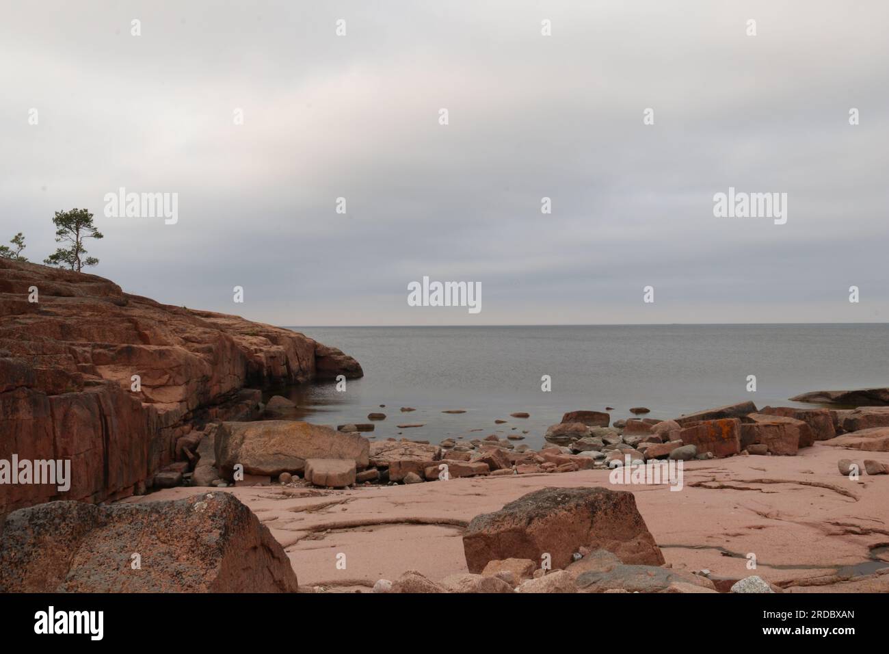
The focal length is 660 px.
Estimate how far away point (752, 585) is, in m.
4.703
